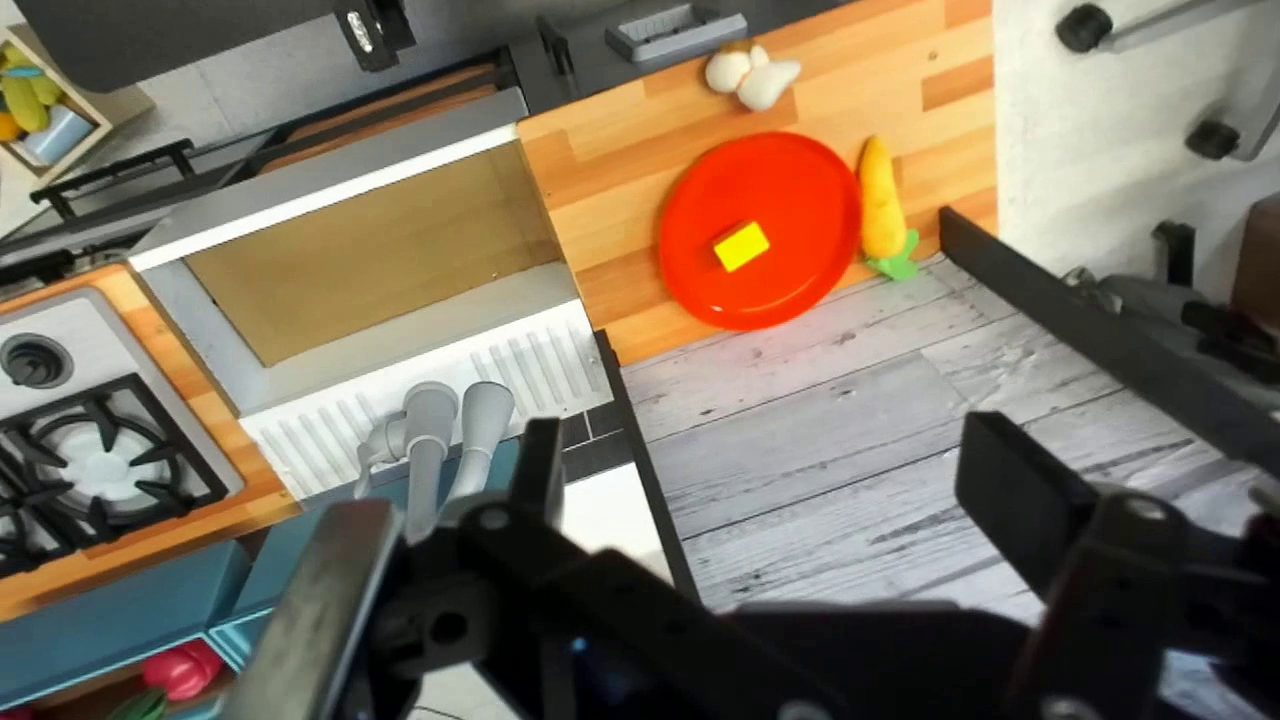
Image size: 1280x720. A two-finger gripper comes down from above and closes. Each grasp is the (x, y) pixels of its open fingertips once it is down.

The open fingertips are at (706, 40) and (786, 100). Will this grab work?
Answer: Yes

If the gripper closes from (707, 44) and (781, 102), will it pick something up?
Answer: Yes

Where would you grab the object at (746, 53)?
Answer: [[728, 112], [768, 32]]

